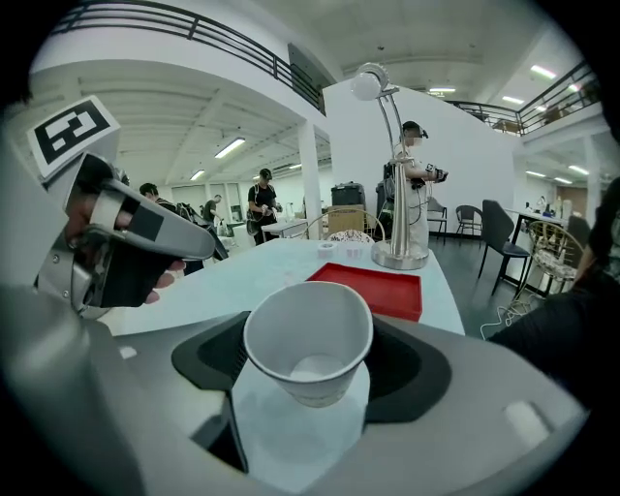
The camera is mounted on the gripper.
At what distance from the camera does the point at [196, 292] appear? Approximately 29.0 cm.
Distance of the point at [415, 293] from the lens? Approximately 20.7 cm.
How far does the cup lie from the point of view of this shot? Approximately 10.4 cm.
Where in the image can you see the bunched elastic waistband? No bunched elastic waistband visible.
